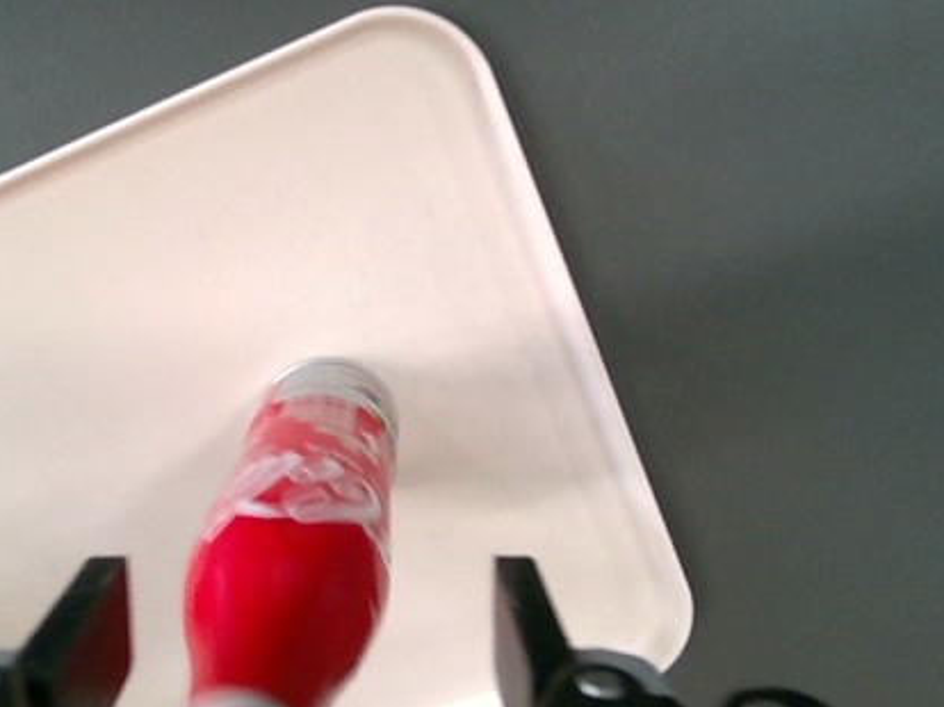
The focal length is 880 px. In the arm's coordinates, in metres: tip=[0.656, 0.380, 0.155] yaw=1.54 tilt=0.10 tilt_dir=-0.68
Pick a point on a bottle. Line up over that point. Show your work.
Bottle: at (290, 557)
Going straight down, the gripper lands at: (315, 523)
Error right in the image ≈ -0.004 m
Error up in the image ≈ -0.002 m
Image right, in the arm's axes = (cos(yaw), sin(yaw)) = (cos(1.54), sin(1.54)) = (0.031, 1.000)
Image up, in the arm's axes = (-sin(yaw), cos(yaw)) = (-1.000, 0.031)
Move = error right * image right + error up * image up = -0.004 * (0.031, 1.000) + (-0.002) * (-1.000, 0.031) = (0.002, -0.004) m
New position = tip + move = (0.656, 0.380) + (0.002, -0.004) = (0.658, 0.376) m
Length of the move = sqrt(0.002^2 + (-0.004)^2) = 0.004 m
Lined up to begin with (within 0.02 m)? 0.004 < 0.02, so yes
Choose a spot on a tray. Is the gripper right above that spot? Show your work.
Tray: at (7, 391)
Going straight down, the gripper lands at: (315, 523)
Error right in the image ≈ -0.131 m
Error up in the image ≈ -0.017 m (measured parallel to the ground, though from here the point appears above the landing spot)
Image right, in the arm's axes = (cos(yaw), sin(yaw)) = (cos(1.54), sin(1.54)) = (0.031, 1.000)
Image up, in the arm's axes = (-sin(yaw), cos(yaw)) = (-1.000, 0.031)
Move = error right * image right + error up * image up = -0.131 * (0.031, 1.000) + (-0.017) * (-1.000, 0.031) = (0.013, -0.132) m
New position = tip + move = (0.656, 0.380) + (0.013, -0.132) = (0.669, 0.248) m
Length of the move = sqrt(0.013^2 + (-0.132)^2) = 0.133 m
Lined up (within 0.02 m)? 0.133 >= 0.02, so no
